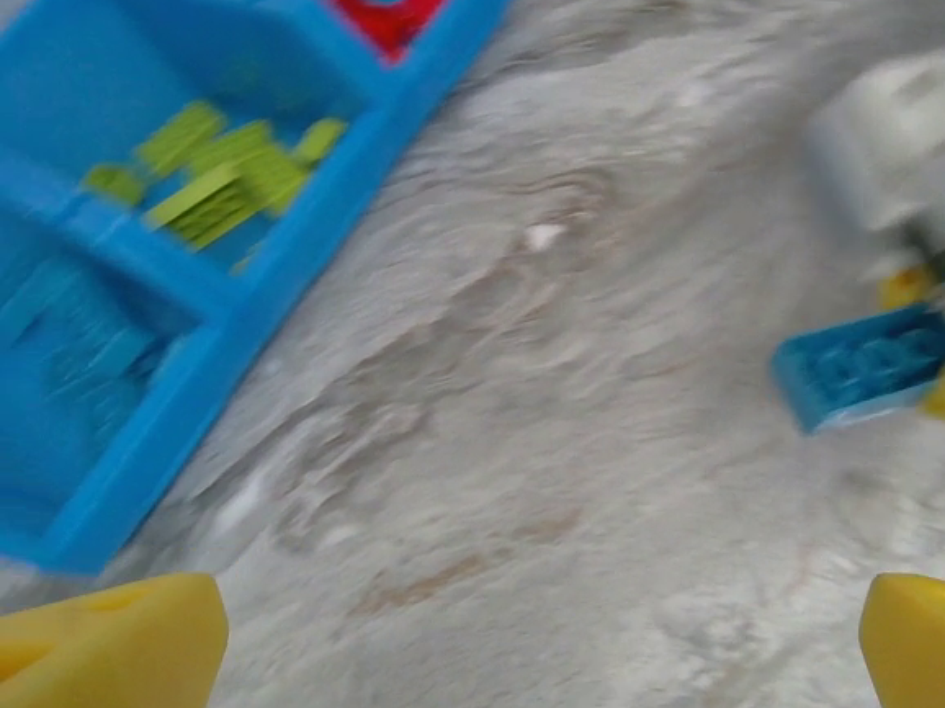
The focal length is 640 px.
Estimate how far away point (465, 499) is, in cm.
32.5
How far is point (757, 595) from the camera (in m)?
0.28
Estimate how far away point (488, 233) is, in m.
0.39
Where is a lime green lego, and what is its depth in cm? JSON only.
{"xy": [198, 123], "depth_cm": 47.3}
